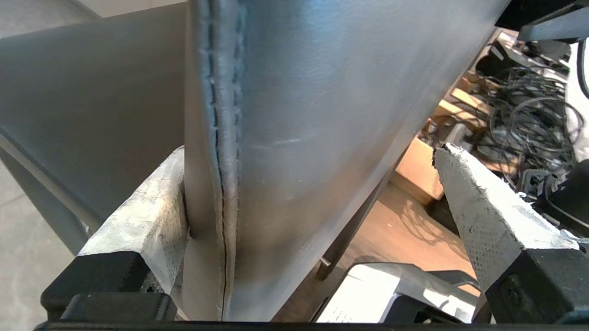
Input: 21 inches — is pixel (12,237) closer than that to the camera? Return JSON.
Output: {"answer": false}
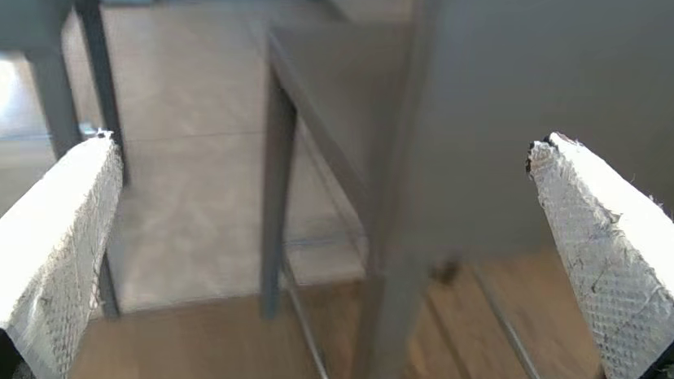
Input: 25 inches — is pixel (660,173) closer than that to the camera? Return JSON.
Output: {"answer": true}
